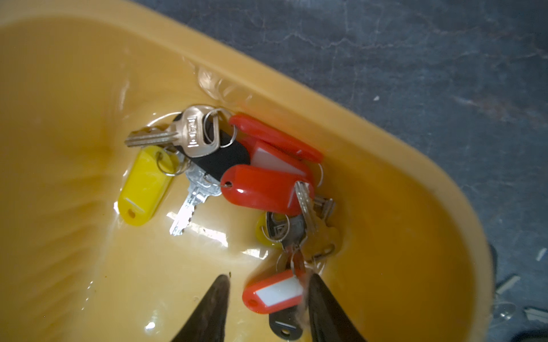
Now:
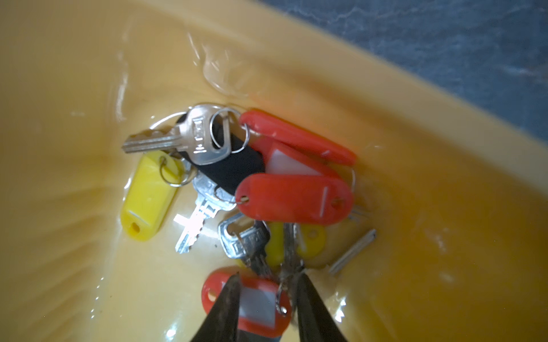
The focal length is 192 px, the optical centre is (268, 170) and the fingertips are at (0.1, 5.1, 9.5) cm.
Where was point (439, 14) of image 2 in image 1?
[409, 50]
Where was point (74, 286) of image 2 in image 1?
[70, 266]
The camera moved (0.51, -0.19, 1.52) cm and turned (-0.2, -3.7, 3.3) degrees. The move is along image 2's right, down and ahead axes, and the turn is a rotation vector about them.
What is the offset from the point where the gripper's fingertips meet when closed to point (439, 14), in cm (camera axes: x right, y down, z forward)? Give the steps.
Same point in image 1: (409, 50)
Lens distortion: small
Without the rotation = (409, 50) rotated by (0.2, 3.7, -3.3) degrees = (422, 34)
Parallax in y = 34 - 14 = 20 px
Pixels from centre = 34 - 170 = -136 px
Depth = (focal length * move down - pixels from centre * move ahead) / parallax = (192 * (-0.19) - (-136) * 1.52) / 20 = (-36.48 - (-206.72)) / 20 = 170.24 / 20 = 8.5 cm
Right of the camera: about 7.6 cm
Down from the camera: about -6.5 cm
From the fingertips = (right, down, depth) - fingertips = (7.6, -6.5, 8.5) - (0.1, 5.1, 9.5) = (7.5, -11.6, -1.0) cm
If I closed now, would that point be between the fingertips? no
